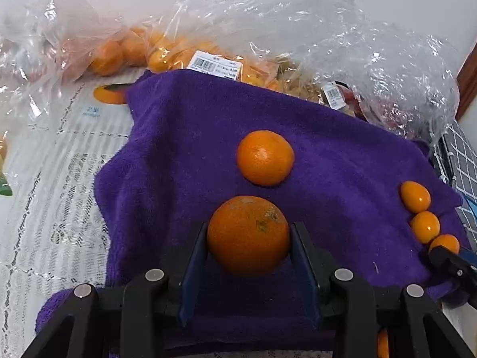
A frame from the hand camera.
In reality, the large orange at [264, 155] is 42 mm wide.
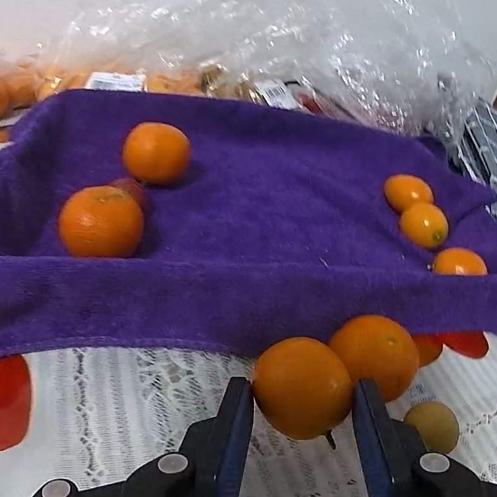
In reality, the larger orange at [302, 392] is 29 mm wide.
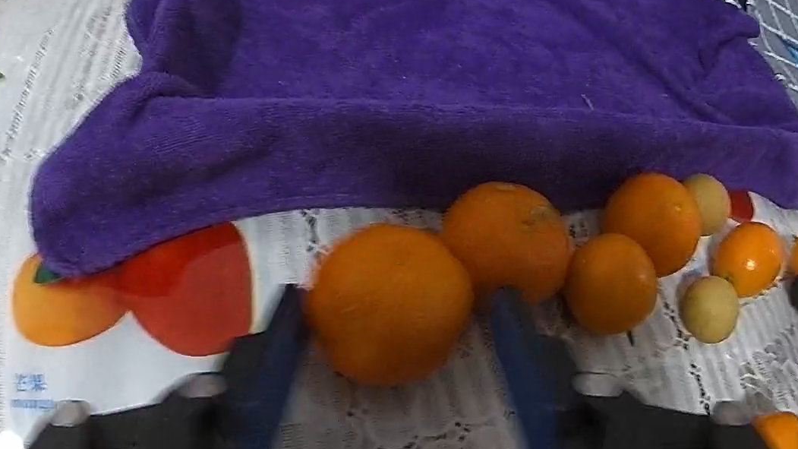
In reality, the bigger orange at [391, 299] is 38 mm wide.
